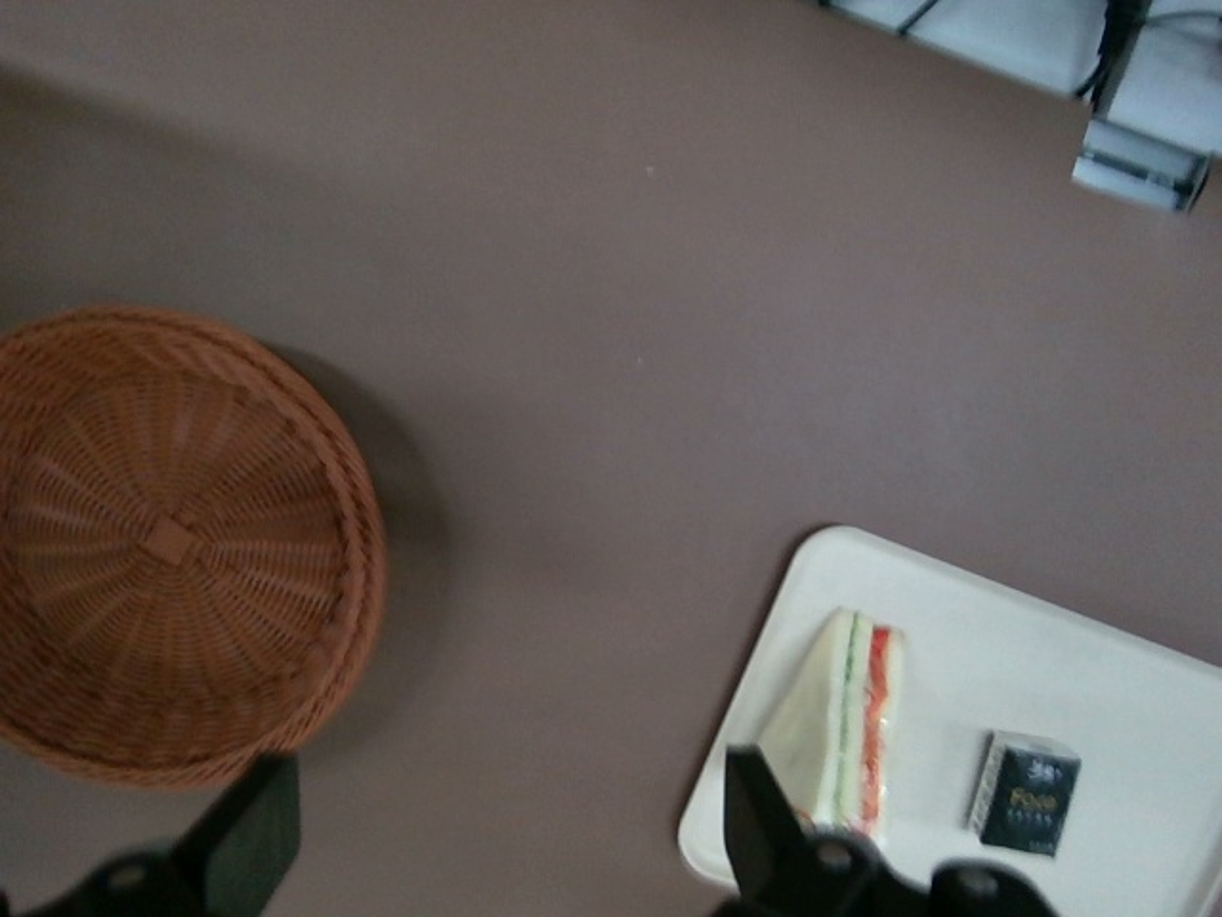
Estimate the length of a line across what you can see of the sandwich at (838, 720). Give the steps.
Actual size ≈ 7.6 cm
Edges: (774, 711), (888, 727)
Size in the image = √((888 - 774)² + (727 - 711)²) = 115 px
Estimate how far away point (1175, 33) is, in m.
0.448
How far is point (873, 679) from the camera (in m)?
0.471
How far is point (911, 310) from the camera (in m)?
0.479
